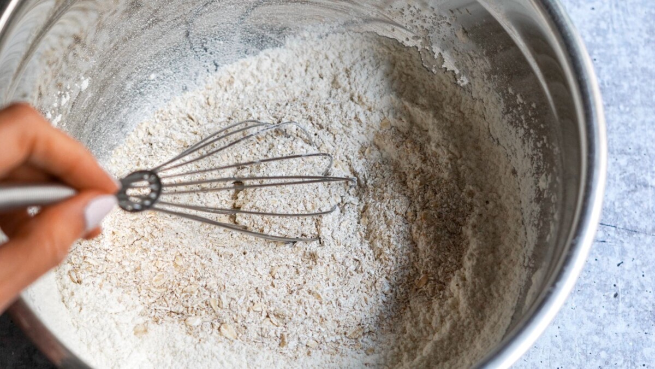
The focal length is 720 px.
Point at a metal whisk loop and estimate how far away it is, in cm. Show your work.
Position in the image: (184, 181)
Edge pixels: (119, 191), (353, 179)
Size in pixels = sqrt((353 - 119)^2 + (191 - 179)^2) = 234 px
True size ≈ 9.5 cm
Distance = focal length * true size / size in pixels = 720 * 9.5 / 234 = 29.2 cm
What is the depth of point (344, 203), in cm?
30.1
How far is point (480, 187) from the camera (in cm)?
29.0
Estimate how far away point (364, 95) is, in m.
0.311
